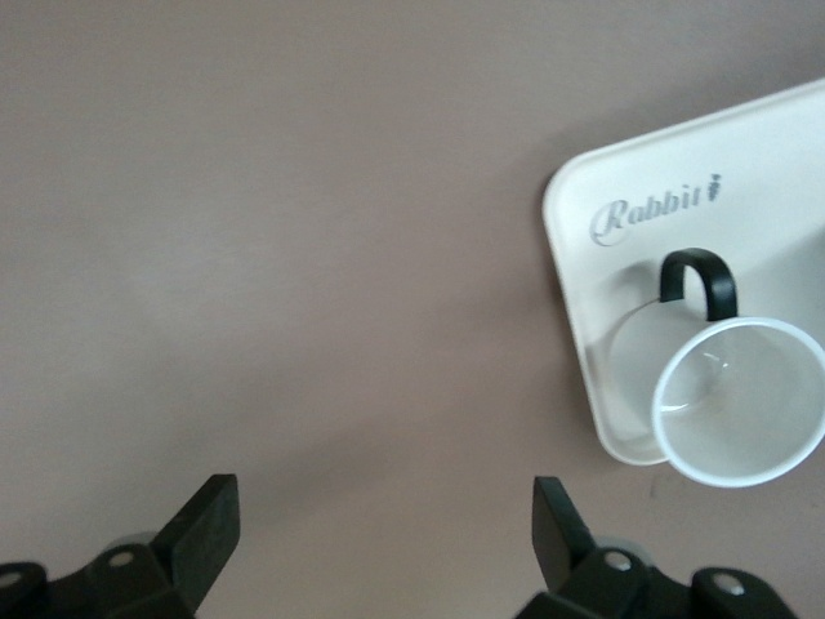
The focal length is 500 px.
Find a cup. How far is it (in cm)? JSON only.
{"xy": [726, 386], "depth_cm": 34.3}
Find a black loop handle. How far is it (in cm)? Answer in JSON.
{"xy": [717, 277], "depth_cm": 26.5}
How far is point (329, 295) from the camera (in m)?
0.344
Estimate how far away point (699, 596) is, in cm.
9.5
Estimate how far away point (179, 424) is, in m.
0.367
